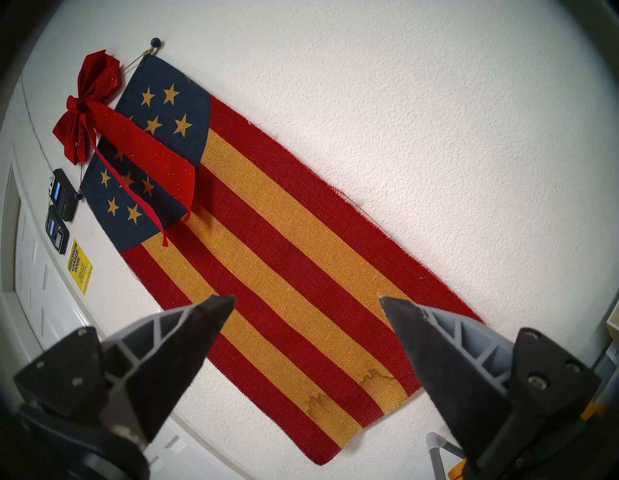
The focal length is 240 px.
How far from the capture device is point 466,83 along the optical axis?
25.9cm

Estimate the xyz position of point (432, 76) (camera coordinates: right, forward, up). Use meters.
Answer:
(0.161, 0.269, 0.209)

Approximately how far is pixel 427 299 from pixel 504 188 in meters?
0.172

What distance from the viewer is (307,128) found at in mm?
313

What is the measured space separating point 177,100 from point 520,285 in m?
0.580

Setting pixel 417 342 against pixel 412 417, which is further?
pixel 412 417

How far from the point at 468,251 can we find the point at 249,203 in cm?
30.0

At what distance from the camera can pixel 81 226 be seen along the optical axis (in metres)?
0.440

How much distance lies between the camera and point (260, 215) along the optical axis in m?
0.332

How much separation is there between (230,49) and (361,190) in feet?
0.995

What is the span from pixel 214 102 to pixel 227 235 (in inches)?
8.08

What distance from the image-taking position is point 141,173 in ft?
1.257

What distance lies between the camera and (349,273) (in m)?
0.314

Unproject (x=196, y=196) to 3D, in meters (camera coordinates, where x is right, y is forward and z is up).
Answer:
(-0.170, 0.347, 0.065)

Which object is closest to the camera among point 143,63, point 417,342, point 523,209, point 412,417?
point 417,342

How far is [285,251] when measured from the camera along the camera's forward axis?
32.9 cm

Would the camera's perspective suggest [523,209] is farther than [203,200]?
No

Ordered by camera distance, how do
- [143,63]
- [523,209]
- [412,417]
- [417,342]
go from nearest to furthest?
1. [417,342]
2. [523,209]
3. [412,417]
4. [143,63]

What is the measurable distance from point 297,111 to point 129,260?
1.264 ft

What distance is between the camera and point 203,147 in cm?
34.5

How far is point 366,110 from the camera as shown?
0.293m

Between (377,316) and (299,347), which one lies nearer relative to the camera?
(377,316)

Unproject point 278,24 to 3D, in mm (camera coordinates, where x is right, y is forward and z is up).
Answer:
(-44, 306, 322)
